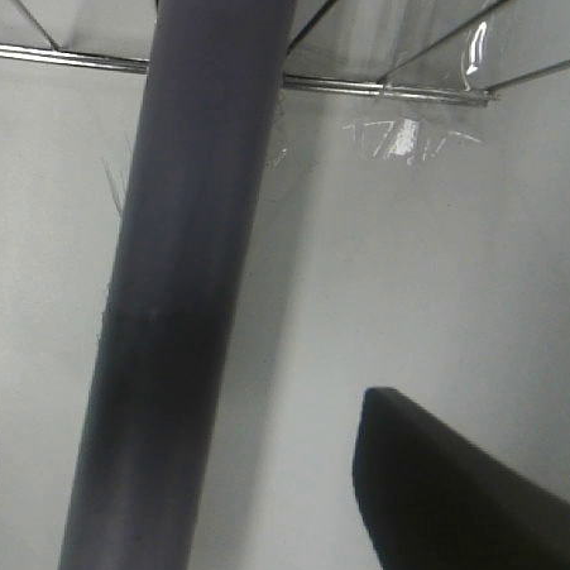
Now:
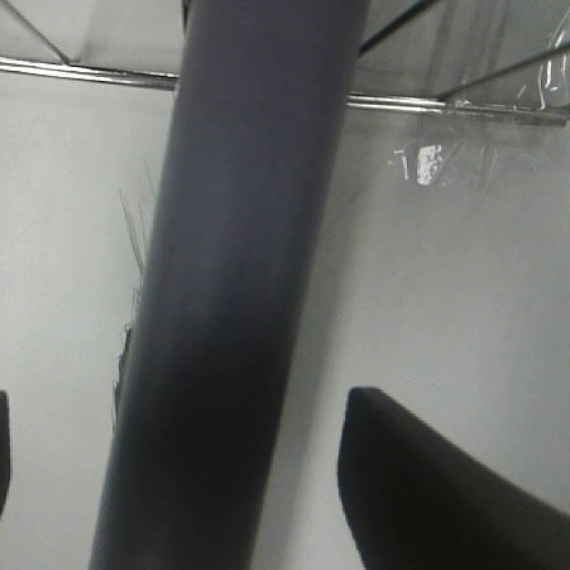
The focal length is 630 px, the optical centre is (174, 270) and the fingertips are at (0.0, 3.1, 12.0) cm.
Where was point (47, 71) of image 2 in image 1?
[39, 57]
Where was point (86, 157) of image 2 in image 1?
[73, 134]
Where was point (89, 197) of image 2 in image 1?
[75, 170]
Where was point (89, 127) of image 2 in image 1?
[75, 109]
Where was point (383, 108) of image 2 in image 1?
[331, 90]
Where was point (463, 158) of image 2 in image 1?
[401, 135]
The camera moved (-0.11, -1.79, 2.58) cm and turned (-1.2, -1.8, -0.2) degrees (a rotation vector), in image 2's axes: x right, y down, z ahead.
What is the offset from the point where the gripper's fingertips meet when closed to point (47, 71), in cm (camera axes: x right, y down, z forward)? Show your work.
In image 1: (39, 57)
Lens distortion: small
With the camera's turn undone = (39, 57) rotated by (1.2, 1.8, 0.2) degrees = (59, 43)
Disparity in y = 43 - 71 = -28 px
Pixels from centre = 43 - 270 = -227 px
Depth = (focal length * move down - pixels from centre * move ahead) / disparity = (630 * (-1.79) - (-227) * 2.58) / (-28) = (-1127.7 - (-585.66)) / (-28) = -542.04 / (-28) = 19.4 cm
Right of the camera = (x - centre x) * depth / focal length = (47 - 174) * 19.4 / 630 = -3.9 cm
Down from the camera = (y - centre y) * depth / focal length = (71 - 270) * 19.4 / 630 = -6.1 cm
Offset = (right, down, depth) - fingertips = (-3.9, -6.1, 19.4) - (0.0, 3.1, 12.0) = (-3.9, -9.2, 7.4) cm
Between the fingers? no
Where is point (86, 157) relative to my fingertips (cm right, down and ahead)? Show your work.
In image 1: (73, 134)
Lens distortion: small
With the camera's turn undone = (73, 134) rotated by (1.2, 1.8, 0.2) degrees = (93, 120)
Disparity in y = 120 - 157 = -37 px
Pixels from centre = 120 - 270 = -150 px
Depth = (focal length * move down - pixels from centre * move ahead) / disparity = (630 * (-1.79) - (-150) * 2.58) / (-37) = (-1127.7 - (-387)) / (-37) = -740.7 / (-37) = 20.0 cm
Right of the camera = (x - centre x) * depth / focal length = (86 - 174) * 20.0 / 630 = -2.8 cm
Down from the camera = (y - centre y) * depth / focal length = (157 - 270) * 20.0 / 630 = -3.6 cm
Offset = (right, down, depth) - fingertips = (-2.8, -3.6, 20.0) - (0.0, 3.1, 12.0) = (-2.8, -6.7, 8.0) cm
Between the fingers? no
